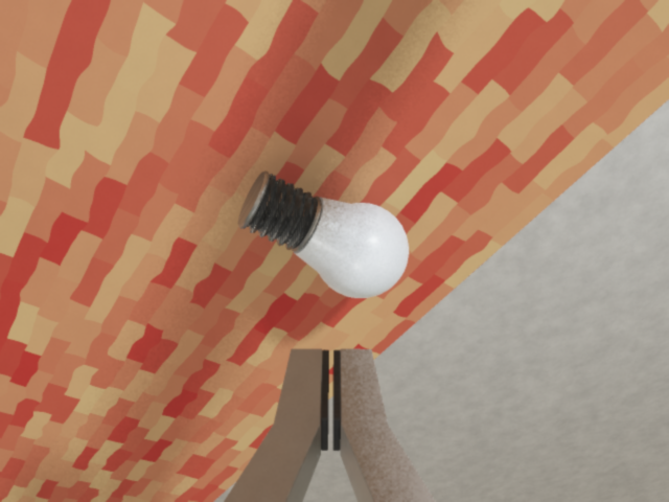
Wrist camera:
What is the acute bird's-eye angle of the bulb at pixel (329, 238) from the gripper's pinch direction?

32 degrees

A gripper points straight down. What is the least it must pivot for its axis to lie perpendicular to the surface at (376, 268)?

20 degrees

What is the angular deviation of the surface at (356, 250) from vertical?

51 degrees

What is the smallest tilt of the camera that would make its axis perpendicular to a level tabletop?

38 degrees

